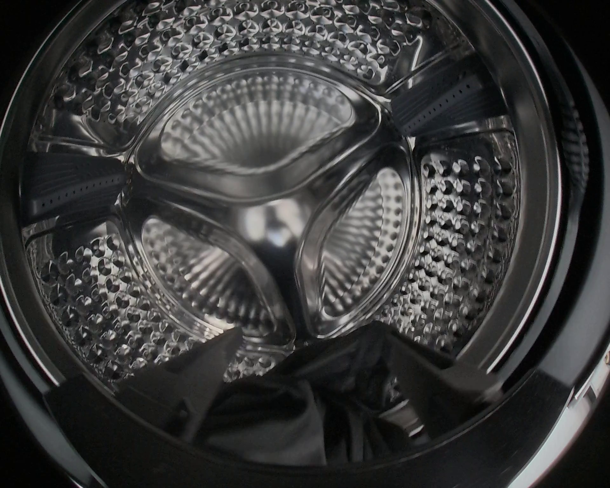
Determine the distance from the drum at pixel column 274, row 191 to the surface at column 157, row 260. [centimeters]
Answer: 21.6 cm
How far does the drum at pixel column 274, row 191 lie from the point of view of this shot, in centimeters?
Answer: 19.9 cm
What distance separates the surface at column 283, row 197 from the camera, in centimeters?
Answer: 20.3 cm
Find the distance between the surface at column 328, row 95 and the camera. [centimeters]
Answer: 18.4 cm
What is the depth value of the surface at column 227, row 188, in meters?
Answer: 0.189 m
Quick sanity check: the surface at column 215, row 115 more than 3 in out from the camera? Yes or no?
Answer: yes
